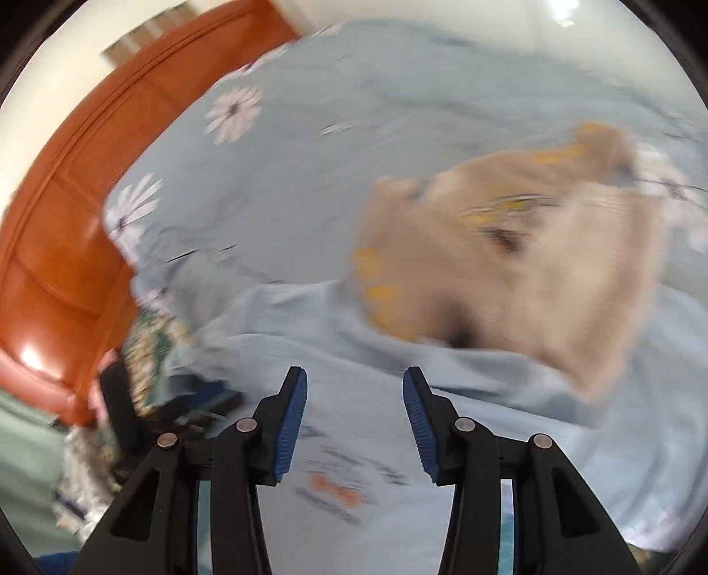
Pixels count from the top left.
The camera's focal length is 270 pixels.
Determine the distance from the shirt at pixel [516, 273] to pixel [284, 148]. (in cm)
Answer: Straight line: 51.5 centimeters.
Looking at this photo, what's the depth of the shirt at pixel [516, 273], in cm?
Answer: I'd estimate 22.0 centimeters.
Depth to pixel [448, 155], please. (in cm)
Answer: Estimated at 37.1 centimeters.
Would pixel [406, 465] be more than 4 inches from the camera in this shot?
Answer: Yes.
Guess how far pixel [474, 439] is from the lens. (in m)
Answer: It's about 0.070 meters away.
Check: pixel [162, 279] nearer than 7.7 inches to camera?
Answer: No.
